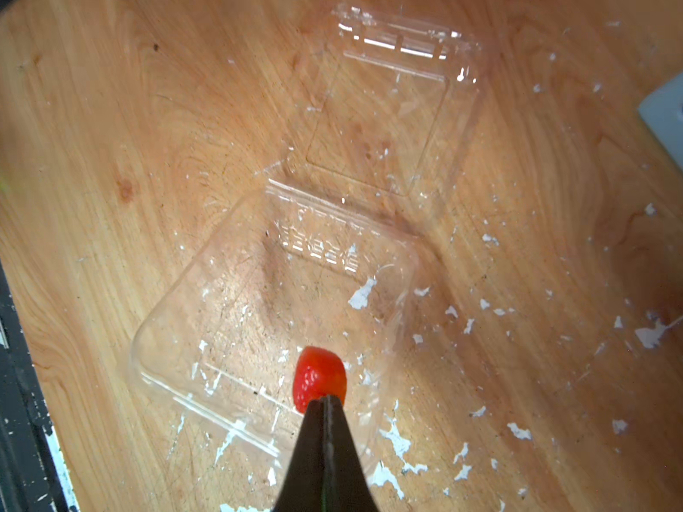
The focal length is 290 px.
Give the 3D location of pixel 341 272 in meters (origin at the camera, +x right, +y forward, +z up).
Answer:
(-0.001, 0.173, -0.009)

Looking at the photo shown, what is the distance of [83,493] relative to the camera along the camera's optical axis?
18.6 cm

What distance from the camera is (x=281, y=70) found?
186mm

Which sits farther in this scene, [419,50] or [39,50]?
[39,50]

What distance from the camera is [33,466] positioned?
0.629ft

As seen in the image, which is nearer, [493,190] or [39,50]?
[493,190]

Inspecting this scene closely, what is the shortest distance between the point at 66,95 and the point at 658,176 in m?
0.384

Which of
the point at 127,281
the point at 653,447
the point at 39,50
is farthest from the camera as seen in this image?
the point at 39,50

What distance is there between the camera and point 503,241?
0.538ft

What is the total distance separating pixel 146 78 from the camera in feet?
0.652

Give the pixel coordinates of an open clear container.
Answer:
(278, 305)

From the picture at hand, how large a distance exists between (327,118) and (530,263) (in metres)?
0.139

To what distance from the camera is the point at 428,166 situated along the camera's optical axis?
0.171 meters

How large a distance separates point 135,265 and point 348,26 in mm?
204

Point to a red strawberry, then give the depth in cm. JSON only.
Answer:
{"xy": [319, 377], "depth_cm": 10.0}

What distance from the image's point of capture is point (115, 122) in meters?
0.200

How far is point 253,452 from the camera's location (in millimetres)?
173

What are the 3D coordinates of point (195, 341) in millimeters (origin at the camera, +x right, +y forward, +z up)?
(-94, 182, -51)

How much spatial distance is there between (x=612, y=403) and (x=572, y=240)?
7.7 centimetres
